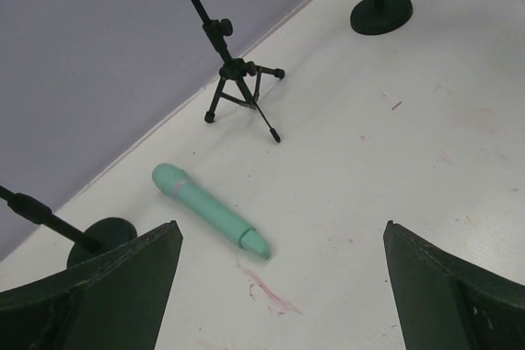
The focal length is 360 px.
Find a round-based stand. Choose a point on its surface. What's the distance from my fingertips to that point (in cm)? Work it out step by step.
Where the fingertips would meet: at (281, 233), depth ≈ 14.9 cm
Round-based stand: at (369, 19), depth ≈ 63.2 cm
Ahead = object depth − fingertip depth = 63.2 − 14.9 = 48.3 cm
Right of the fingertips ≈ 13.4 cm
Down from the fingertips ≈ -31.5 cm
Straight-line distance = √(ahead² + right² + down²) = √(48.3² + 13.4² + (-31.5)²) = 59.2 cm
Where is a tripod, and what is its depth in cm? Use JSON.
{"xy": [236, 68], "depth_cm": 52.7}
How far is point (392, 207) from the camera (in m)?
0.429
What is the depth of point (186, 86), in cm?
69.3
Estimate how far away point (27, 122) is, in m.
0.546
